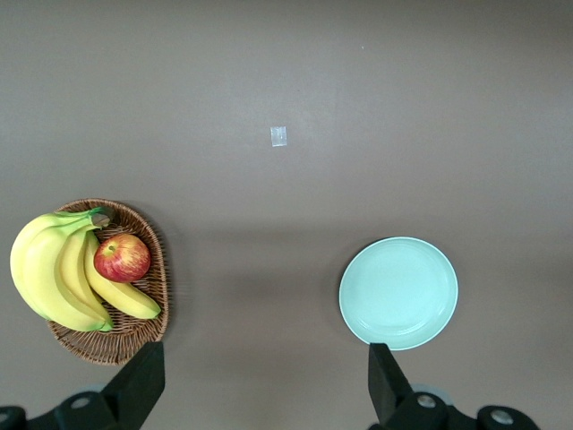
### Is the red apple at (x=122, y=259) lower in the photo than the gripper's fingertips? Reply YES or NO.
NO

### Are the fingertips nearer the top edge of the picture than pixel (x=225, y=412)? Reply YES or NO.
YES

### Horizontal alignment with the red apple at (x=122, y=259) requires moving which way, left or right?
left

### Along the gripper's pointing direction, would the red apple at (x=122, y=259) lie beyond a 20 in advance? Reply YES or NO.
NO

